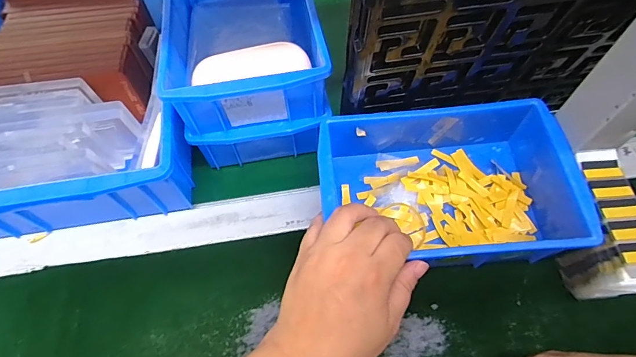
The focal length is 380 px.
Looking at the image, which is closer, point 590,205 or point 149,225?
point 590,205

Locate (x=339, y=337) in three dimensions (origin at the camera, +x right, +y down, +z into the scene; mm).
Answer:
(13, 98, 232)

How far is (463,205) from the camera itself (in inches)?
13.44

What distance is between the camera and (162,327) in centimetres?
31.2

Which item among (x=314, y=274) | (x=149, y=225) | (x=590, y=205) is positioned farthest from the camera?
(x=149, y=225)

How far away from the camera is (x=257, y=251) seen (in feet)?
1.121

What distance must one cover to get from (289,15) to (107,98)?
7.87 inches

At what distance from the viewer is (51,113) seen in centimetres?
32.9

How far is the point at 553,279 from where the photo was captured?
32.0 centimetres

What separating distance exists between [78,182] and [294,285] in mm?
184

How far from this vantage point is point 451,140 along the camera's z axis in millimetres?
374

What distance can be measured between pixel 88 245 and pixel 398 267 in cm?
28.0

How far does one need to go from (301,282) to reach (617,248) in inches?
8.86

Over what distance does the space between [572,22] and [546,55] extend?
0.036m

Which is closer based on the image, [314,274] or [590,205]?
[314,274]

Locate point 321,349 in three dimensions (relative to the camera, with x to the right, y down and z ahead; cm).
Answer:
(0.2, 10.4, 23.0)

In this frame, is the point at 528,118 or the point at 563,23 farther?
the point at 528,118

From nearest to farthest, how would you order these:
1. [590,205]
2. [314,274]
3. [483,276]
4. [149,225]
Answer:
[314,274], [590,205], [483,276], [149,225]

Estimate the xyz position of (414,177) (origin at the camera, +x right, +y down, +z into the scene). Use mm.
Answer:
(90, -1, 351)

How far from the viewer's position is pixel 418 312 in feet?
1.023

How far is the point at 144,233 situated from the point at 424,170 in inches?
10.55

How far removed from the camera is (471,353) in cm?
29.5

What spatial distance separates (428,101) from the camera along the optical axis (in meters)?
0.340
